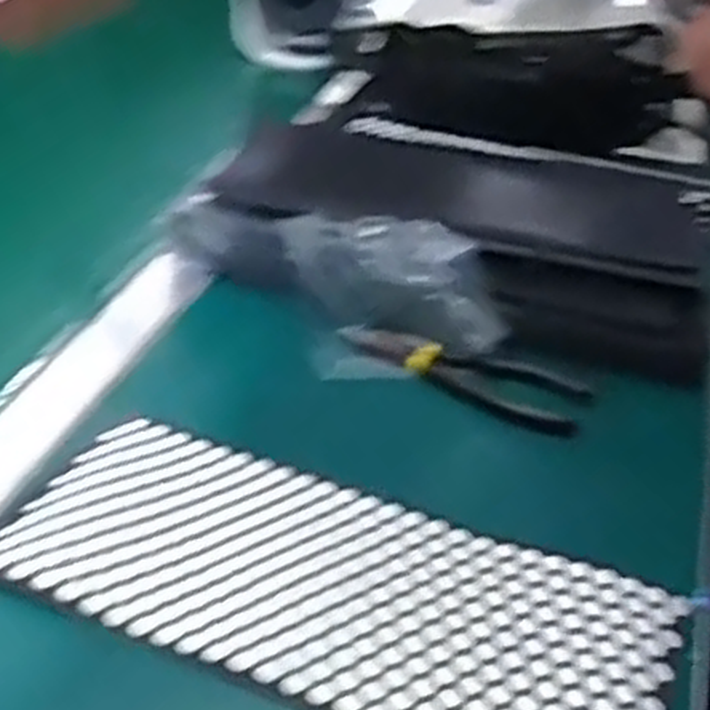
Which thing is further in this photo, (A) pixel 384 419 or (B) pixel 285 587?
(A) pixel 384 419

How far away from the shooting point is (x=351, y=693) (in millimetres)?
452

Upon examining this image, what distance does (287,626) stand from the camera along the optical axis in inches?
18.91

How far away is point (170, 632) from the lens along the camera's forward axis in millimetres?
471

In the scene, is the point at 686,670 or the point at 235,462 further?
the point at 235,462

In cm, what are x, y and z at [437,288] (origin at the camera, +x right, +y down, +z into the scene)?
(5.1, -3.9, 65.5)

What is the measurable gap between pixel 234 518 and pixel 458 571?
115 millimetres

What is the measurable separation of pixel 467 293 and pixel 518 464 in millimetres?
153

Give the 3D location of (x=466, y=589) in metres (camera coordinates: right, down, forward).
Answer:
(0.054, 0.113, 0.506)

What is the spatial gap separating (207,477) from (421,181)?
0.32m

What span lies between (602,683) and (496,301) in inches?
10.75

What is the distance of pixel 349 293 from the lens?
0.67 meters

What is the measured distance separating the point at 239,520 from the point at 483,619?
13.2 centimetres

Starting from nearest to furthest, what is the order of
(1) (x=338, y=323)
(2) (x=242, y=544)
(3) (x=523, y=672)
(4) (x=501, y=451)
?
(3) (x=523, y=672) → (2) (x=242, y=544) → (1) (x=338, y=323) → (4) (x=501, y=451)

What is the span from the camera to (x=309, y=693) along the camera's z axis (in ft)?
1.47

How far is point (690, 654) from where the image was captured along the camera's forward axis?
0.48 metres

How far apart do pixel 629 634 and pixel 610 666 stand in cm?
2.3

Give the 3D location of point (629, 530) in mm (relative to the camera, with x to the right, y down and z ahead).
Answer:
(188, 120, 720)

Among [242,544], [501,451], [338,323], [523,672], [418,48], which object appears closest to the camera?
[523,672]

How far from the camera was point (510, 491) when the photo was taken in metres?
0.77

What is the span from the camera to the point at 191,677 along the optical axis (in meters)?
0.45

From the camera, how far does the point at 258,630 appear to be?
0.48 m

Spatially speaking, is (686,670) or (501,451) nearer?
(686,670)
